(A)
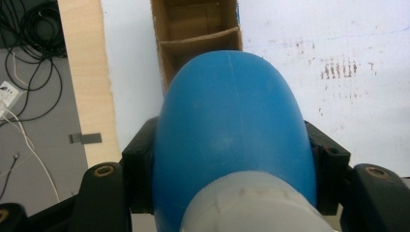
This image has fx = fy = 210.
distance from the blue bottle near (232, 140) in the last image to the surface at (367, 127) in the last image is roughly 0.482 metres
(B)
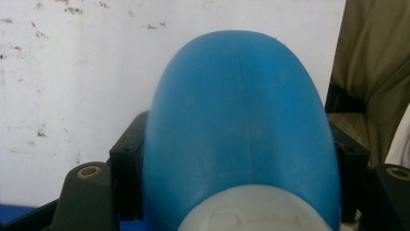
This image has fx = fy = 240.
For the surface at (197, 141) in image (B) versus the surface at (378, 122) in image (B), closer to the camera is the surface at (197, 141) in image (B).
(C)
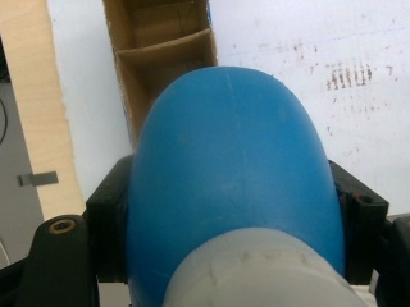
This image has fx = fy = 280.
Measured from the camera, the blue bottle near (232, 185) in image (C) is 0.069 metres away.
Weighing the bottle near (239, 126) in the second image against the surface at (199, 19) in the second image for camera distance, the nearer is the bottle near (239, 126) in the second image.
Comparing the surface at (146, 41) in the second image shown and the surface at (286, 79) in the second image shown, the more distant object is the surface at (146, 41) in the second image shown.
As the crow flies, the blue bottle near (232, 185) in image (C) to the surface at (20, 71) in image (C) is 0.504 metres.
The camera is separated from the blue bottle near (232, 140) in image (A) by 0.069 metres.
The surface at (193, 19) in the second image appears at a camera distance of 0.204 metres.
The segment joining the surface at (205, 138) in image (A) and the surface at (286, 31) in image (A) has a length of 0.404 metres.
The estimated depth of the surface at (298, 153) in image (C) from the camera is 0.078 metres.
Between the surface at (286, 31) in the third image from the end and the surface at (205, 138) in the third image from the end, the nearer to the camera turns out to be the surface at (205, 138) in the third image from the end.
